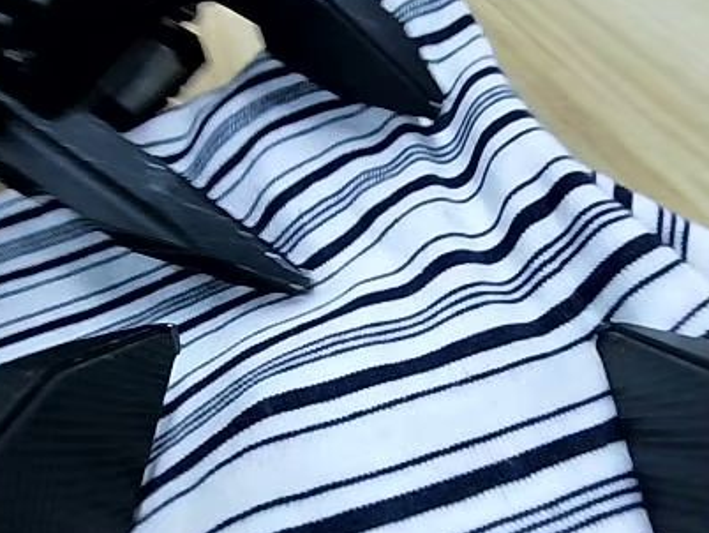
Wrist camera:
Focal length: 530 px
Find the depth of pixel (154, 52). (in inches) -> 6.2 inches
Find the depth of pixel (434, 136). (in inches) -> 5.7 inches
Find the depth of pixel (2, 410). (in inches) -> 2.6 inches
